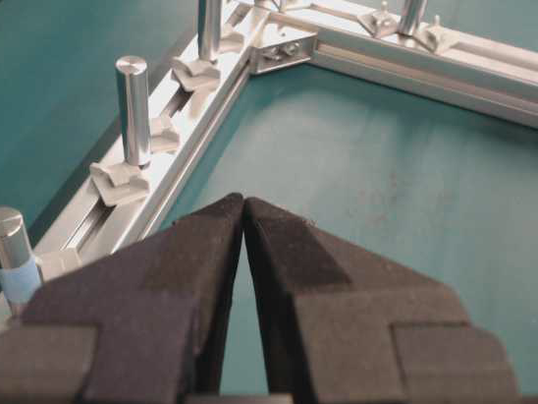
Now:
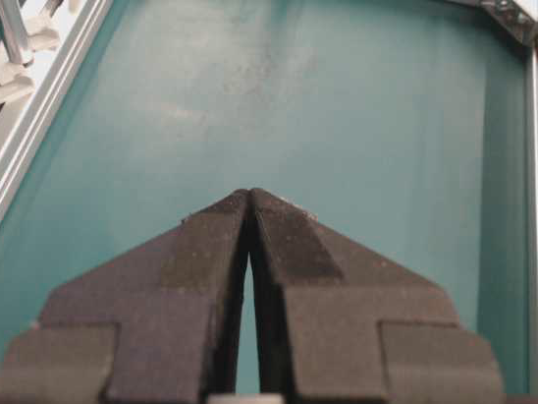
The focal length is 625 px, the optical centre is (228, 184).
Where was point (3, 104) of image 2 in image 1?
[114, 207]
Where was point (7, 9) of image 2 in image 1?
[136, 104]
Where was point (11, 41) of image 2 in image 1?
[131, 139]
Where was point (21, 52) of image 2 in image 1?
[139, 152]
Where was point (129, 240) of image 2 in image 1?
[235, 379]
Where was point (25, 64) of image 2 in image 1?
[141, 166]
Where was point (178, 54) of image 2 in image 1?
[296, 172]
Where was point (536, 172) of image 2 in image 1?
out of view
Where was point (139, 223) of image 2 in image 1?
[249, 360]
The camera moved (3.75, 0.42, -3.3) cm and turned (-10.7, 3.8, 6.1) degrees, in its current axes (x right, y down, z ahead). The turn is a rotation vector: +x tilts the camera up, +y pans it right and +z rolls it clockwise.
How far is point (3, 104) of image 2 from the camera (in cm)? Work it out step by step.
Same point in image 1: (114, 207)
Lens distortion: small
With the camera's turn undone = (114, 207) rotated by (10.7, -3.8, -6.1) degrees = (66, 104)
Shift in x = 66 - 3 = 63 px
Pixels from centre = 66 - 228 = -162 px
Depth = (focal length * move right - pixels from centre * move ahead) / shift = (625 * 3.75 - (-162) * (-3.3)) / 63 = (2343.75 - 534.6) / 63 = 1809.15 / 63 = 28.7 cm
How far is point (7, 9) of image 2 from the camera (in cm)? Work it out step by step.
Same point in image 1: (136, 104)
Lens distortion: small
With the camera's turn undone = (136, 104) rotated by (10.7, -3.8, -6.1) degrees = (73, -7)
Shift in x = 73 - 7 = 66 px
Pixels from centre = 73 - 228 = -155 px
Depth = (focal length * move right - pixels from centre * move ahead) / shift = (625 * 3.75 - (-155) * (-3.3)) / 66 = (2343.75 - 511.5) / 66 = 1832.25 / 66 = 27.8 cm
